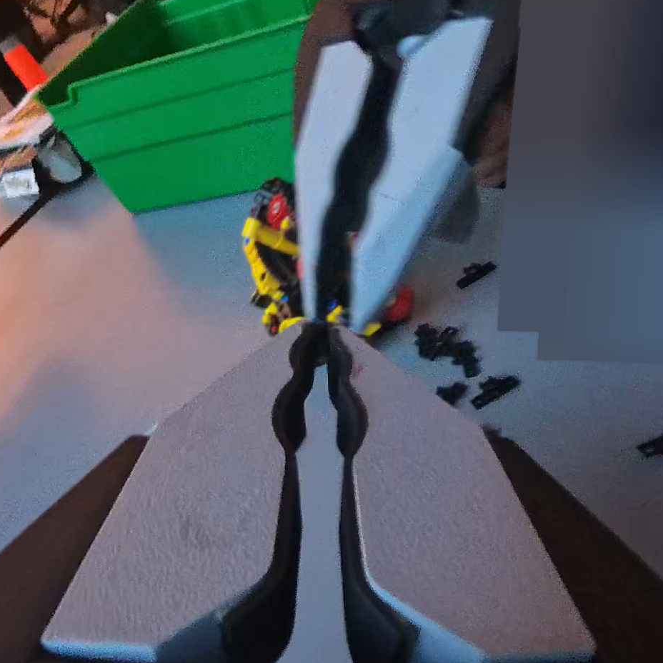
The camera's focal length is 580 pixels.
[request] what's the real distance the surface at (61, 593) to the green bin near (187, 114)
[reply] That's roughly 374 millimeters.
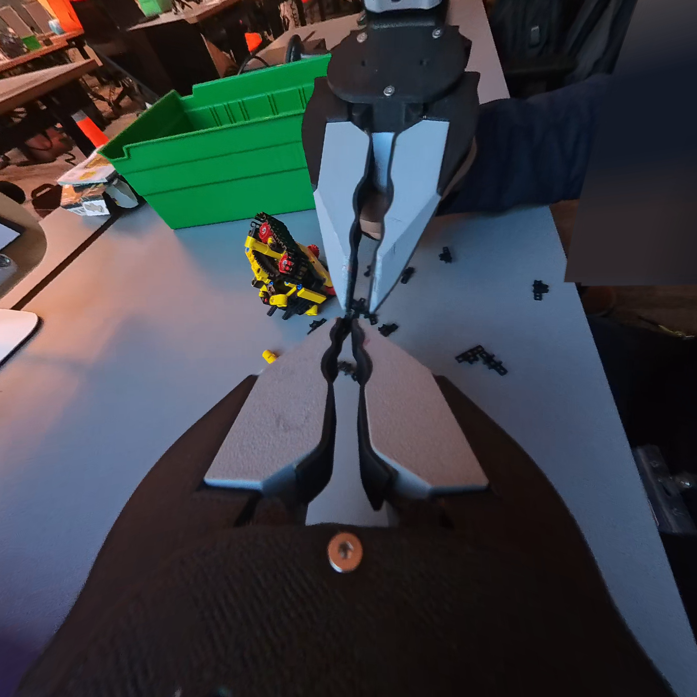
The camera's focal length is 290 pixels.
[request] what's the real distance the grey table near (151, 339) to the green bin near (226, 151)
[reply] That's roughly 210 millimeters.
